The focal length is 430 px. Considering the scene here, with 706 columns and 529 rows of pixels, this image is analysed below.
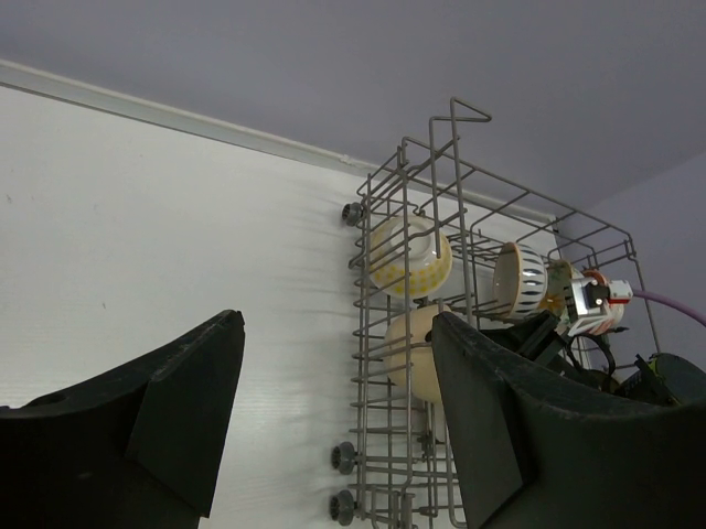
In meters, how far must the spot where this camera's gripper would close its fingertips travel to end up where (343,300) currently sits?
0.44

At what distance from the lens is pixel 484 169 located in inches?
29.55

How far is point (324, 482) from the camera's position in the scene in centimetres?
48.9

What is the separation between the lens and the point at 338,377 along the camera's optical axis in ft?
1.79

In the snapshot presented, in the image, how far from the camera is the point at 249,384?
0.49 metres

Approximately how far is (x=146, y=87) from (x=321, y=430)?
47.9 cm

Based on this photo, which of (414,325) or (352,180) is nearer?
(414,325)

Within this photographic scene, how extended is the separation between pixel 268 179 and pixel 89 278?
0.845ft

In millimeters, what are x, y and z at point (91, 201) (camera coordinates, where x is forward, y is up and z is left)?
(476, 78, 296)

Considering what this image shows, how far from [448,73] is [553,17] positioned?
130 millimetres

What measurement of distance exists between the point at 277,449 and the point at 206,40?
1.545 feet

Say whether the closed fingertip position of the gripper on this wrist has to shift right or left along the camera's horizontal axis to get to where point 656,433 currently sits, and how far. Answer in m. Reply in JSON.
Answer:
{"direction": "right", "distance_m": 0.036}

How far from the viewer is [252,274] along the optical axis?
0.54 metres

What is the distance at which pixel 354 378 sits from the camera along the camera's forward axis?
545mm

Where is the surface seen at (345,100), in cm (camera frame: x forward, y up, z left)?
(58.8, 23.3, 1.4)

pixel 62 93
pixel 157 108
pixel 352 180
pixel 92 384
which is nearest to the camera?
pixel 92 384

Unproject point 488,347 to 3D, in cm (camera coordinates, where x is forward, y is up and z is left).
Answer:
(10.4, -1.9, -3.2)

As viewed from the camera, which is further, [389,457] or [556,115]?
[556,115]

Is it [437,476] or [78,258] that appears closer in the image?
[78,258]

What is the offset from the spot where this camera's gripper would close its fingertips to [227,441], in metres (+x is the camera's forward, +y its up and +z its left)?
(0.306, -0.165, 0.131)

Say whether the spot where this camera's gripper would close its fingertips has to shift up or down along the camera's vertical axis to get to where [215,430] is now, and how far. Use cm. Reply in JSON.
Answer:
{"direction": "down", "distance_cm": 2.8}

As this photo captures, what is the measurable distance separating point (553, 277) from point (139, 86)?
618mm

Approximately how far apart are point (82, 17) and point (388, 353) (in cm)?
49.6

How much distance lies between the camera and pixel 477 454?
3.71 inches

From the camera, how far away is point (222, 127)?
592mm

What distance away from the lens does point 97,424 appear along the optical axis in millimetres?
65

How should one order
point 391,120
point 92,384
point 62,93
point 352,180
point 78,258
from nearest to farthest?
1. point 92,384
2. point 78,258
3. point 62,93
4. point 391,120
5. point 352,180
